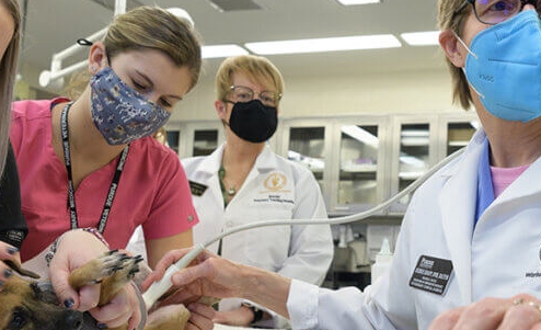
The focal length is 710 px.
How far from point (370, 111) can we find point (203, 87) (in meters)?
1.72

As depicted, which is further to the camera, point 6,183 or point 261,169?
point 261,169

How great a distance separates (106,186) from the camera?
169cm

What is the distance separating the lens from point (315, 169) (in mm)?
6395

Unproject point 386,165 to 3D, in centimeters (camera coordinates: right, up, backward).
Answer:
(99, 0, -603)

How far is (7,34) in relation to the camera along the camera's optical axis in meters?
1.20

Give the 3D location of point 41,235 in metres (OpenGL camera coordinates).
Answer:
(-0.48, -0.15, -1.57)

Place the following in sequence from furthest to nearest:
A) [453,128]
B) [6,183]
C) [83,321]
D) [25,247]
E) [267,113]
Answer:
[453,128], [267,113], [25,247], [6,183], [83,321]

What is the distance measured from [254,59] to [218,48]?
335cm

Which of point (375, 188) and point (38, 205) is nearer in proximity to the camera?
point (38, 205)

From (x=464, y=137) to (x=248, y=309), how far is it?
4.29 metres

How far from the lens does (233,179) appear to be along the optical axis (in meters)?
3.03

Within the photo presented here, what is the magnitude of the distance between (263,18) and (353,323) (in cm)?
420

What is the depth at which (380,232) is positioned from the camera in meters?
5.50

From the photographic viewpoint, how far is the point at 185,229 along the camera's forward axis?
180 cm

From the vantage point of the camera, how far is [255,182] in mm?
2981

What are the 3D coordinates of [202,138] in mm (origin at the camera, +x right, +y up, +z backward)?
(-641, 248, -6917)

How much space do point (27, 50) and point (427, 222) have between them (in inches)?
233

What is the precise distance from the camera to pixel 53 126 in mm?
1695

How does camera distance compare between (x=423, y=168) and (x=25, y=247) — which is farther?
(x=423, y=168)

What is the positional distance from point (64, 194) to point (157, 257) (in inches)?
11.0

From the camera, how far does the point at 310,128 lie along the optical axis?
21.2 feet

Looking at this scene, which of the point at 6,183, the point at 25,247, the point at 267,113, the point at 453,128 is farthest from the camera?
the point at 453,128
